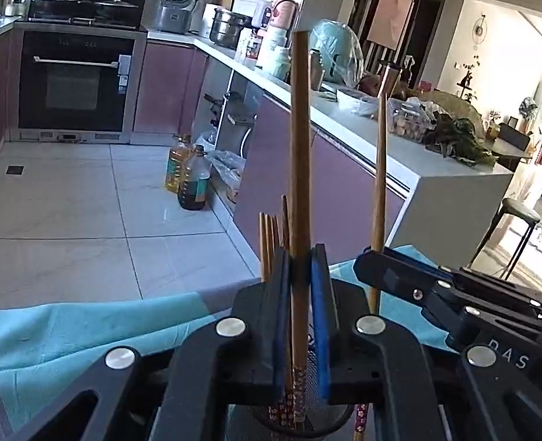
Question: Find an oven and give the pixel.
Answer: [75, 79]

